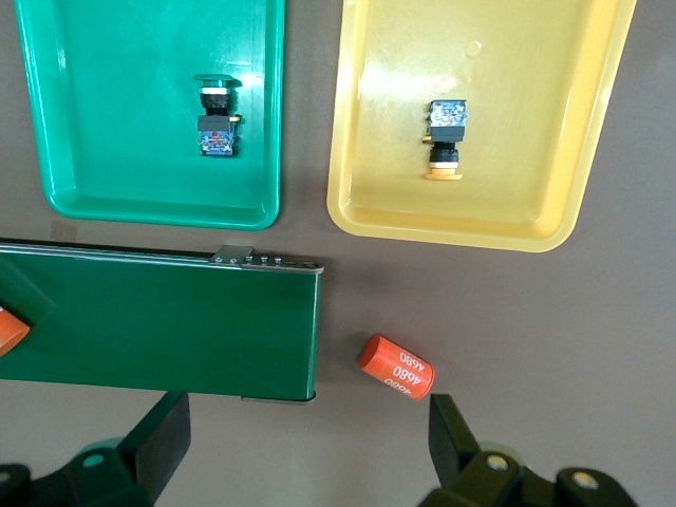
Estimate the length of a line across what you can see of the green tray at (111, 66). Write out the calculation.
Physical size ≈ 24.9 cm
Edge pixels: (33, 115), (280, 115)
Size in the image = 280 - 33 = 247 px
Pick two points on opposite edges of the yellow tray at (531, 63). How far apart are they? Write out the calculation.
Physical size ≈ 26.3 cm
Edge pixels: (336, 105), (600, 127)
Size in the image = sqrt((600 - 336)^2 + (127 - 105)^2) = 265 px
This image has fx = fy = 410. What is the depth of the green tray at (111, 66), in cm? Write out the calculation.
Depth = focal length * physical size / size in the image = 410 * 24.9 / 247 = 41.3 cm
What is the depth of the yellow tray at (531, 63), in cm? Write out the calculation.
Depth = focal length * physical size / size in the image = 410 * 26.3 / 265 = 40.7 cm
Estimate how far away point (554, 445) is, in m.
0.55
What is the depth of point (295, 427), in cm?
54.6
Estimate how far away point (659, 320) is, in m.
0.49
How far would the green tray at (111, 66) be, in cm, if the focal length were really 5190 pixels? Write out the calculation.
Depth = focal length * physical size / size in the image = 5190 * 24.9 / 247 = 523.2 cm
